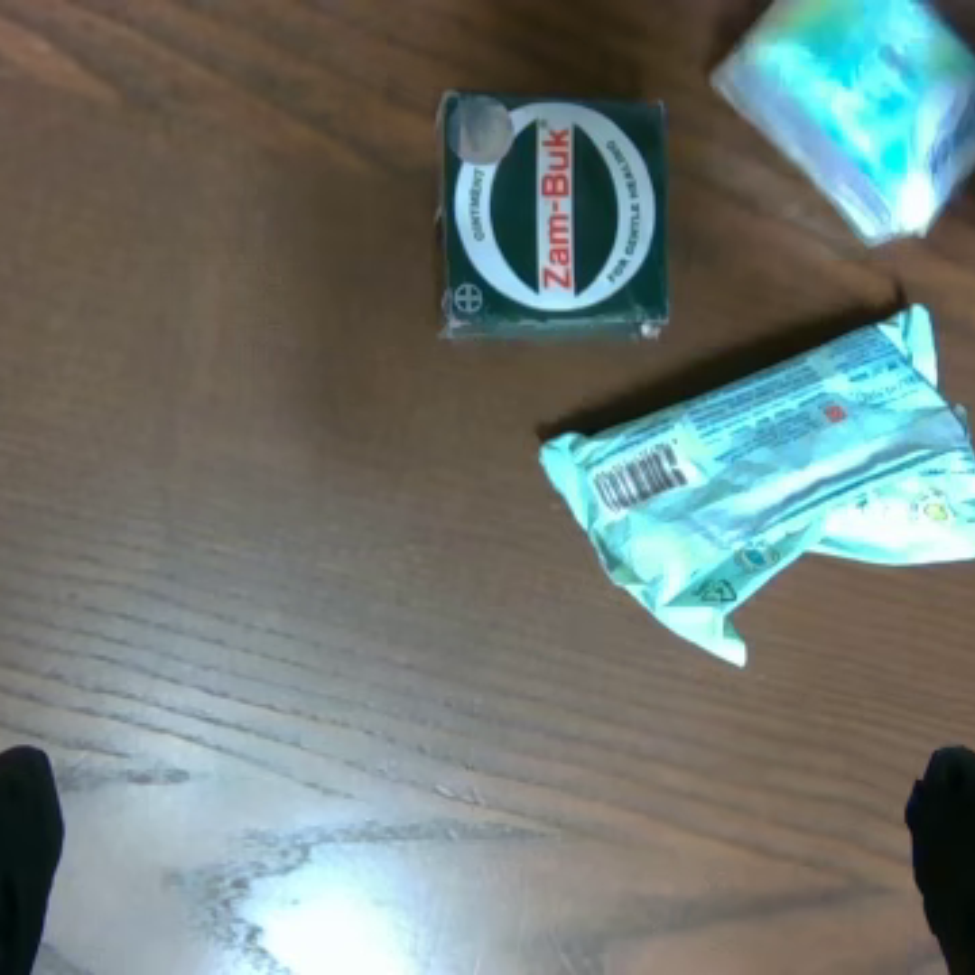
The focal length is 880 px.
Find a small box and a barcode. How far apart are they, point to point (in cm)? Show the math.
Small box: at (556, 161), depth: about 23.8 cm
Barcode: at (645, 475), depth: about 24.4 cm
Gap across the image: about 8.9 cm
Depth gap = 24.4 - 23.8 = 0.6 cm
Total distance = sqrt(gap across the image^2 + depth gap^2) = sqrt(8.9^2 + 0.6^2) = 8.9 cm
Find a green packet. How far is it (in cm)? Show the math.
Pixel: (808, 461)
Edge pixels: (604, 570), (962, 421)
Span in the image = sqrt((962 - 604)^2 + (570 - 421)^2) = 388 px
Physical span: about 10.8 cm
Depth = focal length * physical span / span in the image = 880 * 10.8 / 388 = 24.5 cm
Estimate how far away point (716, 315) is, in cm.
27.1
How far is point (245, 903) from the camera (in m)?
0.257
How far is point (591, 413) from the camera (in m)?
0.267
